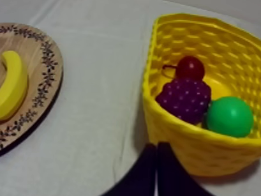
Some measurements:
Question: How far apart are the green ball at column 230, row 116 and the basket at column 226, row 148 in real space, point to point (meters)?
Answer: 0.090 meters

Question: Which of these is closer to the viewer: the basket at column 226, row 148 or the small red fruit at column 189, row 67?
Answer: the basket

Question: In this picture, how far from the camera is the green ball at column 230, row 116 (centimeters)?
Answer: 29.1 centimeters

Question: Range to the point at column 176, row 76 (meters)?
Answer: 0.382 meters

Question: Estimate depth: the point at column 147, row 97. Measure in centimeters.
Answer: 22.3 centimeters

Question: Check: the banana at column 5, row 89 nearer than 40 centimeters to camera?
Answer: yes

